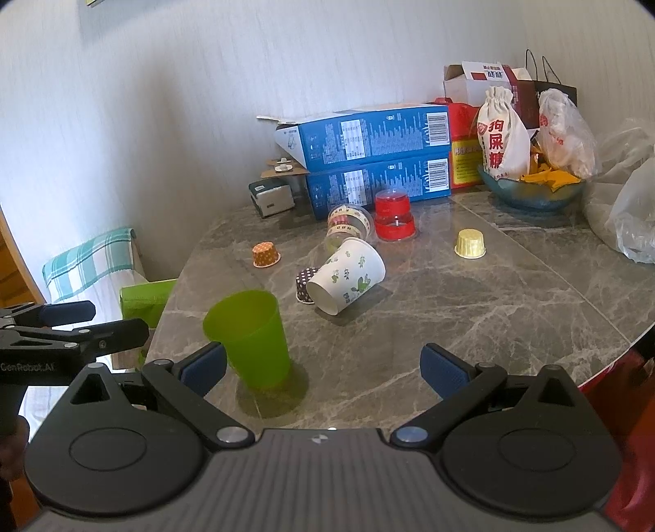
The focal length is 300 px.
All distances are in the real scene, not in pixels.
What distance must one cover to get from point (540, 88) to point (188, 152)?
3.572ft

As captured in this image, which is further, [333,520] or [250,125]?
[250,125]

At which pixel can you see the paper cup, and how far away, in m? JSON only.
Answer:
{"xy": [347, 275], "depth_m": 0.360}

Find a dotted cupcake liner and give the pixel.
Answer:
(303, 281)

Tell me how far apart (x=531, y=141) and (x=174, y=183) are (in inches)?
38.11

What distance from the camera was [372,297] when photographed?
39.8 centimetres

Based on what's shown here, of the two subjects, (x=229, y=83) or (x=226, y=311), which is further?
(x=229, y=83)

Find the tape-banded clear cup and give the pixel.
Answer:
[348, 223]

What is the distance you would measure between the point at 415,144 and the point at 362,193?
0.513 ft

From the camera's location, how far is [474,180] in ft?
2.17

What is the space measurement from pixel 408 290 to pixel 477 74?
69.9 cm

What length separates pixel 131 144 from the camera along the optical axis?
725mm

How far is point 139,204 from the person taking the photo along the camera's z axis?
82.0 centimetres

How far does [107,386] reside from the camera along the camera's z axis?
64mm

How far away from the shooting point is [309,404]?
0.902 feet

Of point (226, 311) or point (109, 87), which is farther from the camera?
point (109, 87)

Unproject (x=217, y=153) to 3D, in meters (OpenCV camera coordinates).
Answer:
(-0.309, -0.348, 0.789)

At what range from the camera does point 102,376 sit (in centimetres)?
6.8

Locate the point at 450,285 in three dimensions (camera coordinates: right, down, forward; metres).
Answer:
(0.166, 0.015, 0.382)

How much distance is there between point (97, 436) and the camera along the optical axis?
0.144 feet
